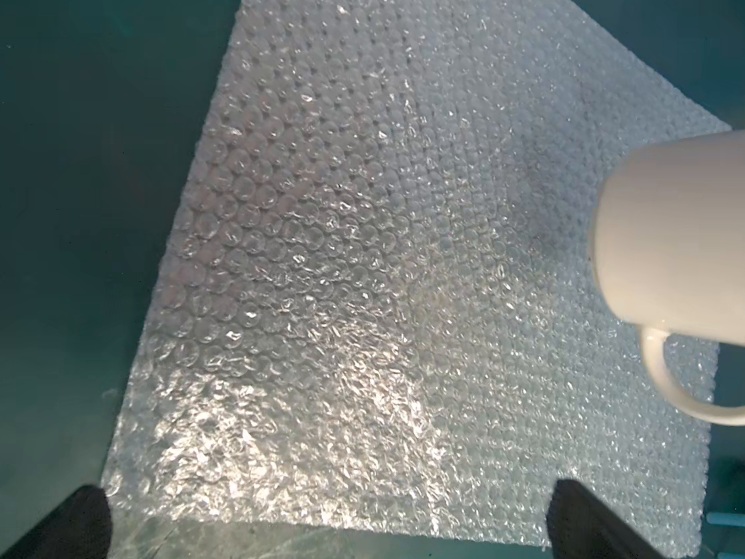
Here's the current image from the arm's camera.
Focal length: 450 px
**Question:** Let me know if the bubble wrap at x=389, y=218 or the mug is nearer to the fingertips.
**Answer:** The bubble wrap.

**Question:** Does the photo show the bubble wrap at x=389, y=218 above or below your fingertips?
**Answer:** Above.

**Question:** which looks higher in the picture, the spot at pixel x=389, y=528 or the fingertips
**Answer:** The fingertips.

